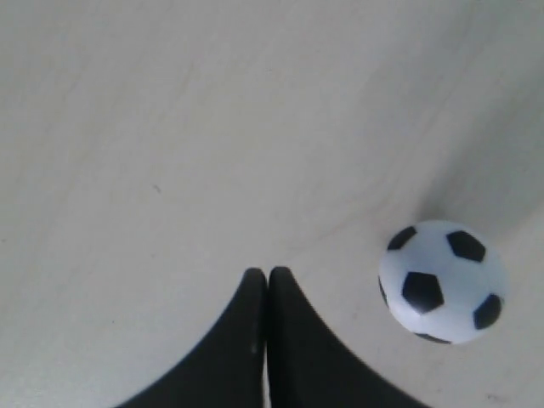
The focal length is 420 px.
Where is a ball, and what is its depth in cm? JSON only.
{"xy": [443, 276], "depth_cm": 11.2}
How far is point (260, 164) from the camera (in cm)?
14.4
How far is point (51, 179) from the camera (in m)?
0.151
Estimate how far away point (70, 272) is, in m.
0.158
